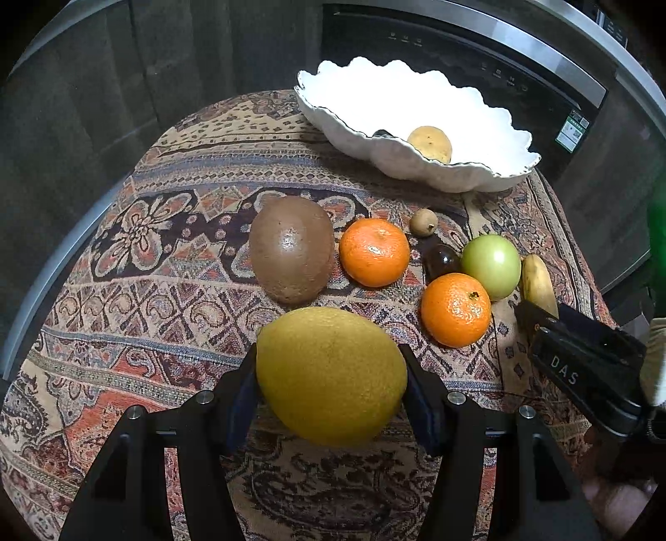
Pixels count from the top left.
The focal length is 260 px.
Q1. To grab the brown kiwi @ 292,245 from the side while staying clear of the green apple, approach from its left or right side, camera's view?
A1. left

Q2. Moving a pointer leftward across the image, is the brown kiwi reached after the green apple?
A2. yes

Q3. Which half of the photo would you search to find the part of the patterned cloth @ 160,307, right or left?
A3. left

